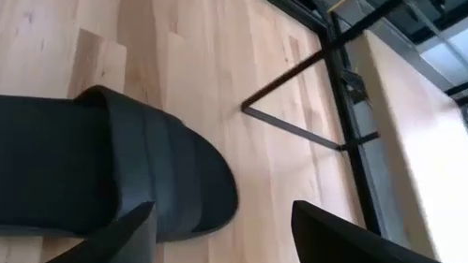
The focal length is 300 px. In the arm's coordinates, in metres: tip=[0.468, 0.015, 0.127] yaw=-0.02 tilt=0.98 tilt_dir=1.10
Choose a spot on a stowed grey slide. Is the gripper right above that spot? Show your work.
Stowed grey slide: pixel (19, 166)
Going straight down, the gripper lands at: (108, 262)
Gap right in the image ≈ -0.069 m
Gap up in the image ≈ 0.043 m
Image right, in the arm's axes = (cos(yaw), sin(yaw)) = (cos(-0.02), sin(-0.02)) = (1.000, -0.020)
Image up, in the arm's axes = (-sin(yaw), cos(yaw)) = (0.020, 1.000)
Move = gap right × image right + gap up × image up = -0.069 × (1.000, -0.020) + 0.043 × (0.020, 1.000) = (-0.068, 0.044) m
Target = tip + move = (0.468, 0.015) + (-0.068, 0.044) = (0.400, 0.059) m
Length of the move = √((-0.068)² + 0.044²) = 0.081 m
Lined up (within 0.02 m)? 0.081 ≥ 0.02, so no
